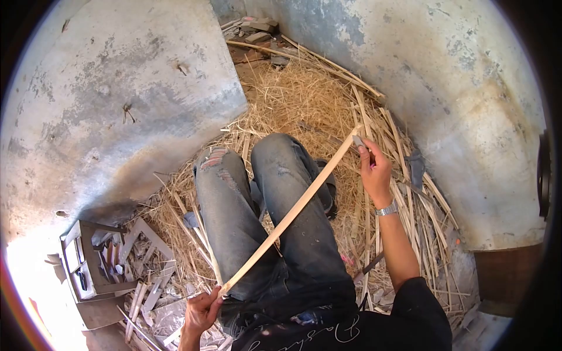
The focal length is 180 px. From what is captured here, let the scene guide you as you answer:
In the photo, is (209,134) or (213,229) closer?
(213,229)

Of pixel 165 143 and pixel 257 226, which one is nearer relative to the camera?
pixel 257 226

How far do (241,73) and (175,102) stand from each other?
2.243ft

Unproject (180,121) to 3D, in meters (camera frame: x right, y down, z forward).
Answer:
(-0.414, -0.236, 0.685)

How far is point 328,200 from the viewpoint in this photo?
62.8 centimetres

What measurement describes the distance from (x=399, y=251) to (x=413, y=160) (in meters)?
0.675

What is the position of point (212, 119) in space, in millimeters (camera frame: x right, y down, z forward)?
(-299, -270, 807)

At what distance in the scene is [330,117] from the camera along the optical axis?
0.861 m

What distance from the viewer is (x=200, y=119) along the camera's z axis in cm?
75.9

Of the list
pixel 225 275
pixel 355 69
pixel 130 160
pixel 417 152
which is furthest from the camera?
pixel 355 69

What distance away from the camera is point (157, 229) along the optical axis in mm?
888

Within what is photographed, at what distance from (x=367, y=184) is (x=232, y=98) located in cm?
67.4

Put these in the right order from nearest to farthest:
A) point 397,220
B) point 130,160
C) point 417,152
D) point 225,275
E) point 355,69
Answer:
point 397,220, point 225,275, point 130,160, point 417,152, point 355,69

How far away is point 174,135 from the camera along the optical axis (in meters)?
0.728

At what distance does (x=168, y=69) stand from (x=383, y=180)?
0.708 meters

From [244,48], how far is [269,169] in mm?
1287

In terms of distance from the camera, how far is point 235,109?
83.5 centimetres

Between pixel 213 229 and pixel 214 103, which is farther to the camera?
pixel 214 103

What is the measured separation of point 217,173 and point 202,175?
0.034 meters

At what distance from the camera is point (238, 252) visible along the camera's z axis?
36.3 cm

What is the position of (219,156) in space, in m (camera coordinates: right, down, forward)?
(-0.112, -0.038, 0.348)

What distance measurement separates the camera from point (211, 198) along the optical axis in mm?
342

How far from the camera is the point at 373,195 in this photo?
367mm
